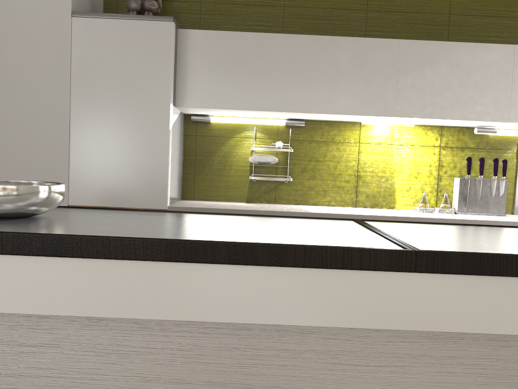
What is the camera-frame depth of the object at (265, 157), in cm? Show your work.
Opposite edges: (249, 157), (277, 159)
Real size parallel to the image plane ≈ 17.0 cm
Size in pixels = √((277 - 249)² + (159 - 157)²) = 28 px
Focal length ≈ 450 px
Distance = focal length · real size / size in pixels = 450 · 17.0 / 28 = 273.2 cm
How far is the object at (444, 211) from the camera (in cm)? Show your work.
Opposite edges: (434, 210), (454, 211)
Real size parallel to the image plane ≈ 12.3 cm
Size in pixels = √((454 - 434)² + (211 - 210)²) = 20 px
Distance = focal length · real size / size in pixels = 450 · 12.3 / 20 = 276.8 cm
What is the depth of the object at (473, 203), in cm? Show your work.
Opposite edges: (452, 195), (506, 197)
Real size parallel to the image plane ≈ 33.4 cm
Size in pixels = √((506 - 452)² + (197 - 195)²) = 54 px
Distance = focal length · real size / size in pixels = 450 · 33.4 / 54 = 278.3 cm
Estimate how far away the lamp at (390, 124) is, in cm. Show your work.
Opposite edges: (361, 124), (414, 125)
Real size parallel to the image plane ≈ 33.9 cm
Size in pixels = √((414 - 361)² + (125 - 124)²) = 53 px
Distance = focal length · real size / size in pixels = 450 · 33.9 / 53 = 287.8 cm
